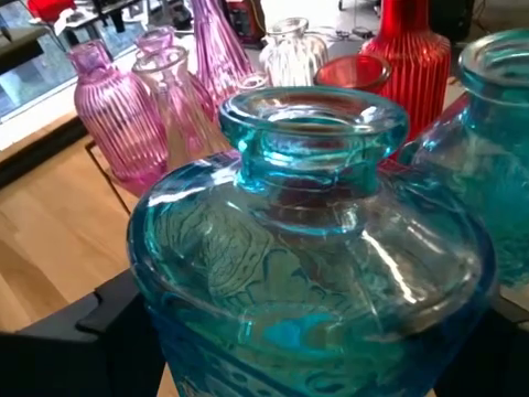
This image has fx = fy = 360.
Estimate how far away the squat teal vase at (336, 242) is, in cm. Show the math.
Actual span ≈ 7.3 cm
Edge pixels: (129, 242), (489, 242)
Span in the image = 489 − 129 = 360 px
Depth = focal length × actual span ÷ span in the image = 360 × 7.3 ÷ 360 = 7.3 cm
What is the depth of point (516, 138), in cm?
12.7
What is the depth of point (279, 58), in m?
0.299
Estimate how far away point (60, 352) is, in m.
0.050
